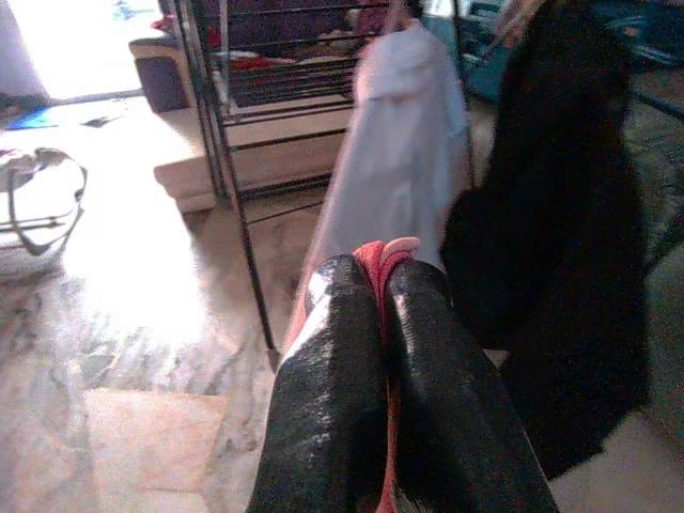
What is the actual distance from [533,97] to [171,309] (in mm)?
982

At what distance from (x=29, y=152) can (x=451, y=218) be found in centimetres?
130.4

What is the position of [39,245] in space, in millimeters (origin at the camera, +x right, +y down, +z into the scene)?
(-848, -41, 1203)

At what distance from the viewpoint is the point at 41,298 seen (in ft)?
3.66

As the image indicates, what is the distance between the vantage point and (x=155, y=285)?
1165 millimetres

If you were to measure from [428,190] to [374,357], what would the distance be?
1.350 feet

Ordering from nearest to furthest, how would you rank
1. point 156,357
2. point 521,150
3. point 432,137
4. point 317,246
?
point 317,246 → point 521,150 → point 432,137 → point 156,357

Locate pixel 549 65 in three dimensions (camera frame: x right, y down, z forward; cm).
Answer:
(17.3, -16.3, 36.0)

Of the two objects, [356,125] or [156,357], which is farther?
[156,357]

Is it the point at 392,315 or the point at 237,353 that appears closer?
the point at 392,315

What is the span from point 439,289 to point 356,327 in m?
0.02

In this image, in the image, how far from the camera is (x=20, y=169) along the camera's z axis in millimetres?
1196

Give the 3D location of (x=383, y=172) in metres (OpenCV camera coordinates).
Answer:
(0.030, -0.067, 0.335)

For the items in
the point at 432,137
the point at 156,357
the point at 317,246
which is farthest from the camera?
the point at 156,357

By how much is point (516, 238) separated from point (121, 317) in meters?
1.00

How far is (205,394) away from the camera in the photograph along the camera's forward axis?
907 mm

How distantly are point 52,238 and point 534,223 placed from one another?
141.6 cm

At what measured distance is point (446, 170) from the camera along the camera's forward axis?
47.3cm

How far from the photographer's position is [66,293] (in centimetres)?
113.3

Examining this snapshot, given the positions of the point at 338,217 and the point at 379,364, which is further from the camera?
the point at 338,217

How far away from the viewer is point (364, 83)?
300mm

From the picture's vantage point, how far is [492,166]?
0.40 metres

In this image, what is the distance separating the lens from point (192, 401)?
0.90 m
